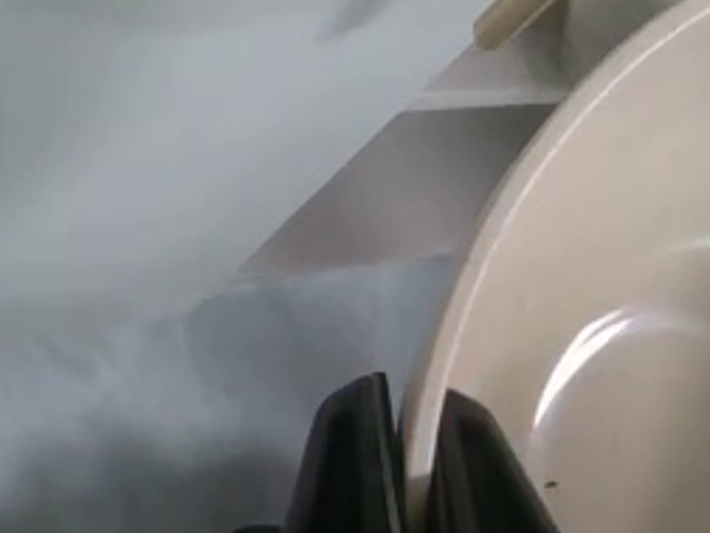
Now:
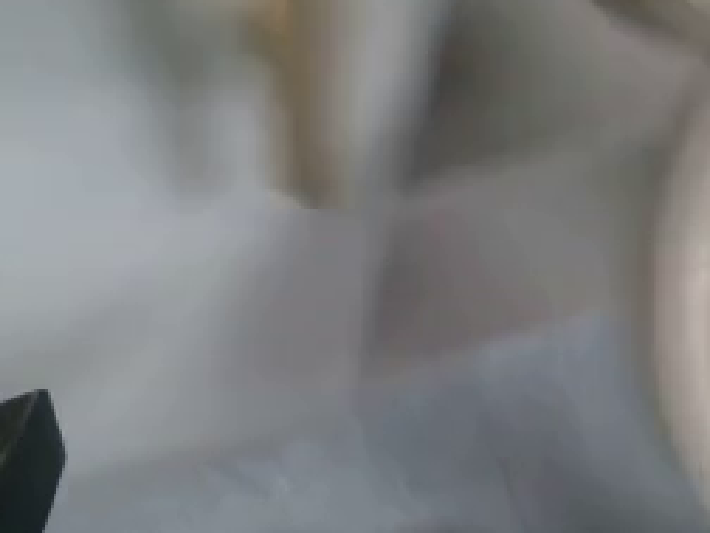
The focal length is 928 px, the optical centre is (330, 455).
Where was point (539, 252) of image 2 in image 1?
[384, 192]
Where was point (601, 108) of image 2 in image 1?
[539, 71]
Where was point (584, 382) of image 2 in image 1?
[379, 319]
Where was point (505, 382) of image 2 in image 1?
[315, 307]
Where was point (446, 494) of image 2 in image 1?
[253, 400]
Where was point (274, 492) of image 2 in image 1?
[96, 374]
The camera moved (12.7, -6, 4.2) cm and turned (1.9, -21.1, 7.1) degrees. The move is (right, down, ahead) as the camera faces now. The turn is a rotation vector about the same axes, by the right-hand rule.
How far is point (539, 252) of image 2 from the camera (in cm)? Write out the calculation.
Same point in image 1: (384, 192)
Lens distortion: small
Corrected for the turn = (384, 192) rotated by (-1.9, 21.1, -7.1) degrees = (713, 176)
Shift in x = 713 − 539 = 174 px
Pixels from centre = 713 − 330 = 383 px
Depth = (focal length × move right − pixels from centre × move ahead) ÷ shift = (928 × 12.7 − 383 × 4.2) ÷ 174 = (11785.6 − 1608.6) ÷ 174 = 10177 ÷ 174 = 58.5 cm
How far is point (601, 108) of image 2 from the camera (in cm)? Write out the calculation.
Same point in image 1: (539, 71)
Lens distortion: small
Corrected for the turn = (539, 71) rotated by (-1.9, 21.1, -7.1) degrees = (884, 0)
Shift in x = 884 − 601 = 283 px
Pixels from centre = 884 − 330 = 554 px
Depth = (focal length × move right − pixels from centre × move ahead) ÷ shift = (928 × 12.7 − 554 × 4.2) ÷ 283 = (11785.6 − 2326.8) ÷ 283 = 9458.8 ÷ 283 = 33.4 cm
